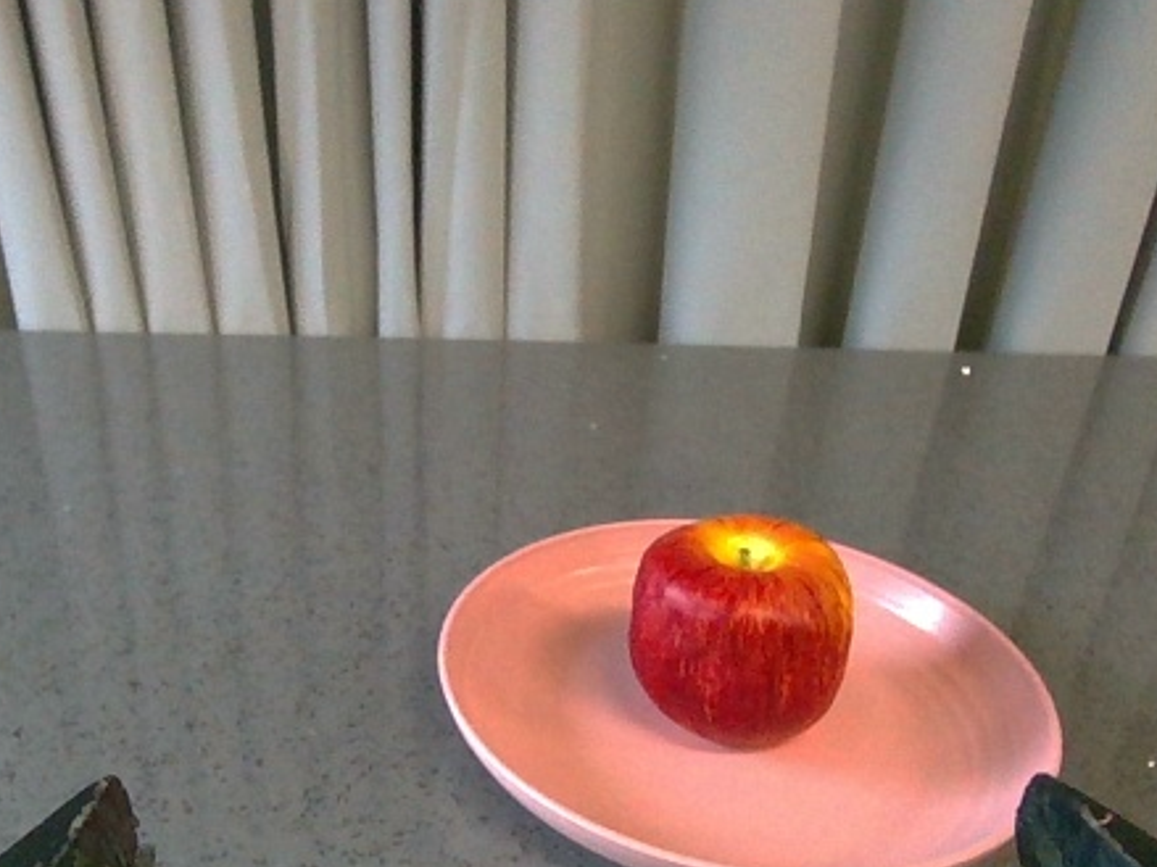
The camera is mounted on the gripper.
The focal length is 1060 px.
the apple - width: 6.6cm
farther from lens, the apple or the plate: the plate
